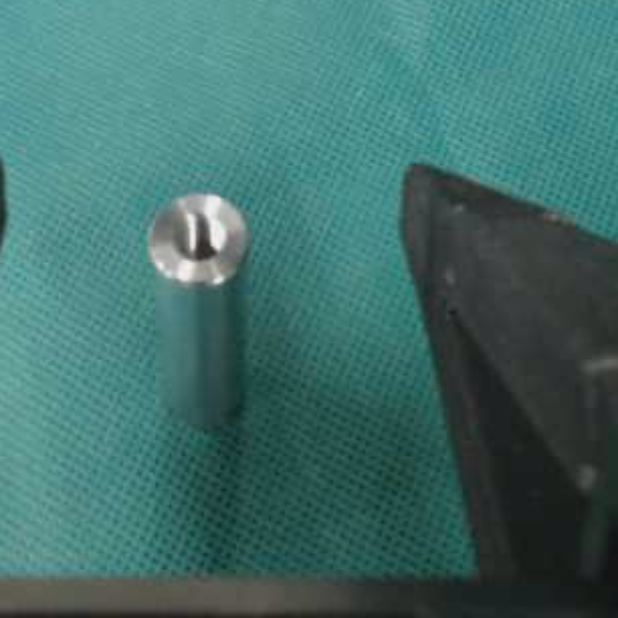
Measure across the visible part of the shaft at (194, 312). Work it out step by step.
Real size ≈ 1.1 cm
Edges: (158, 312), (243, 312)
Size in the image = 243 − 158 = 85 px
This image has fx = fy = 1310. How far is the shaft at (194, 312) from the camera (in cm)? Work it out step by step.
Depth = focal length × real size / size in the image = 1310 × 1.1 / 85 = 17.0 cm
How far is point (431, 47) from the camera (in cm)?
22.3
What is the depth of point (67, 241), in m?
0.20
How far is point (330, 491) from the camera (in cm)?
18.3
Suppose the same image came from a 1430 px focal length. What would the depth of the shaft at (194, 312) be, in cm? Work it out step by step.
Depth = focal length × real size / size in the image = 1430 × 1.1 / 85 = 18.5 cm
